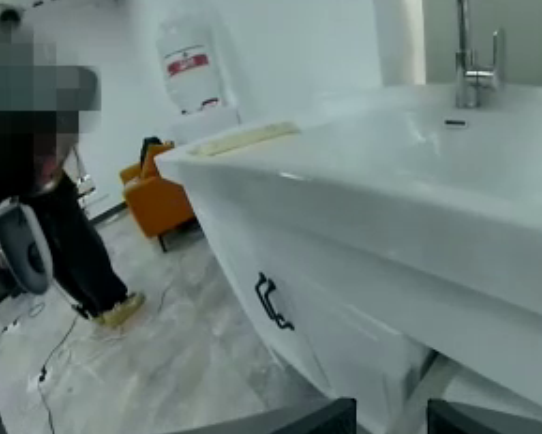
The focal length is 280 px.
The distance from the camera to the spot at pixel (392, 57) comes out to 25.6in.
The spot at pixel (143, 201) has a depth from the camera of 82.4in.
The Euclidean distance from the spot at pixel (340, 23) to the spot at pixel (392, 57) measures 6.8in.
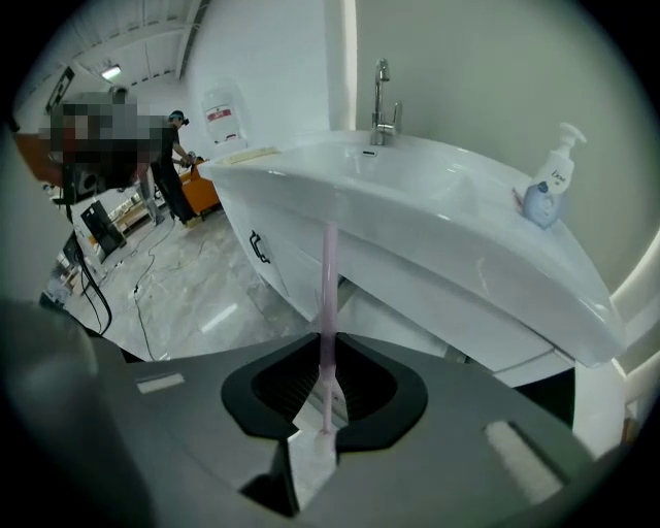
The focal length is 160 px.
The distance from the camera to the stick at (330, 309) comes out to 4.3in.
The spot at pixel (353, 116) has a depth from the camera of 23.0in.
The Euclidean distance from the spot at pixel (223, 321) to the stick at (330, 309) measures 39.7in.
